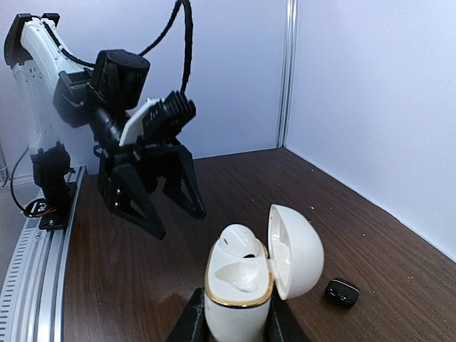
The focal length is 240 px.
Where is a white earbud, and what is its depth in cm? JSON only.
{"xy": [238, 241], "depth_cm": 9.1}
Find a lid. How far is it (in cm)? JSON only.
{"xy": [295, 245], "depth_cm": 7.7}
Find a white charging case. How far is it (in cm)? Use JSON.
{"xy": [241, 273], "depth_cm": 7.7}
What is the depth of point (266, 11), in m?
0.704
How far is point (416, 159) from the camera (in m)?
0.453
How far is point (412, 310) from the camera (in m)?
0.268
